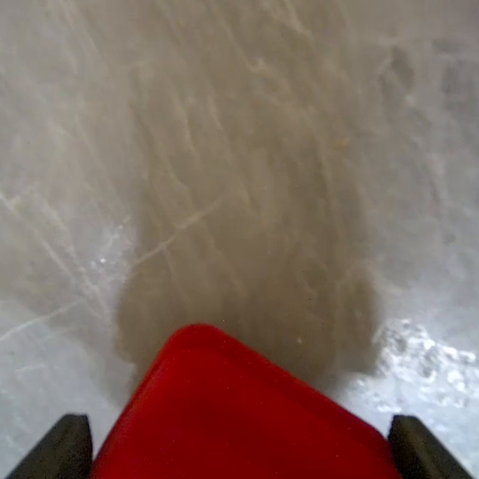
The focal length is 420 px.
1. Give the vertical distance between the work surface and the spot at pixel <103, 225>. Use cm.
Roughly 0.0 centimeters
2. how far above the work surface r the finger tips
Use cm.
Roughly 1.8 centimeters
